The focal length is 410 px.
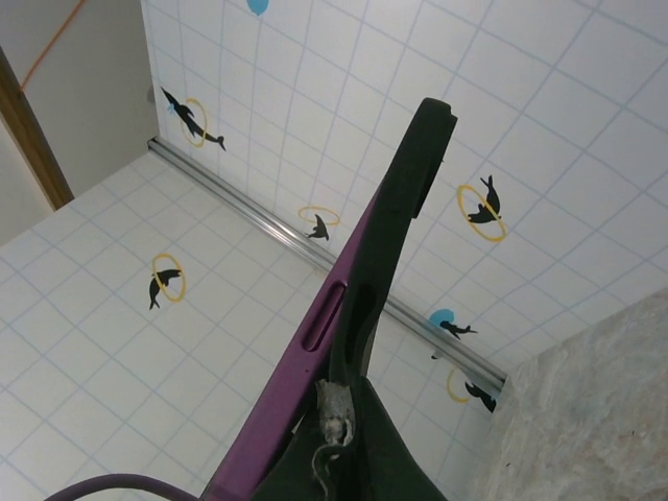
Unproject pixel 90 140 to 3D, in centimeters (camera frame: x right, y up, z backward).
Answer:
(-123.1, 55.0, -201.1)

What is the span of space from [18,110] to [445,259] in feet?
6.029

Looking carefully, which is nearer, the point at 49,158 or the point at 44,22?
the point at 44,22

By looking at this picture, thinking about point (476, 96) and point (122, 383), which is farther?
point (122, 383)

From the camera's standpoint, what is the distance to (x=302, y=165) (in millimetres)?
766

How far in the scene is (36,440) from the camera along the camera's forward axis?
2.052 feet

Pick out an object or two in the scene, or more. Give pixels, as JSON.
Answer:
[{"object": "phone case", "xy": [407, 198]}]

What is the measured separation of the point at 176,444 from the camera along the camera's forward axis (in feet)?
2.190

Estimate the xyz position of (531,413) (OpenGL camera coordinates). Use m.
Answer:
(0.296, -0.248, -0.618)

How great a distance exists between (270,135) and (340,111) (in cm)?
17.7

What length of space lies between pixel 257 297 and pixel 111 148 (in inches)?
70.72

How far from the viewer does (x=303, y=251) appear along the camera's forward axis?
89.5 cm

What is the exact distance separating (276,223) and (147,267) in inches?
10.93

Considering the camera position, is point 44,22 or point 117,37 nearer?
point 44,22

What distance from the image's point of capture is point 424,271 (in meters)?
0.777

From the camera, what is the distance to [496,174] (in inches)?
22.17

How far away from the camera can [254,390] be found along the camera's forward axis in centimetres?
74.2

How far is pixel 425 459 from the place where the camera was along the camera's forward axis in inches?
29.22
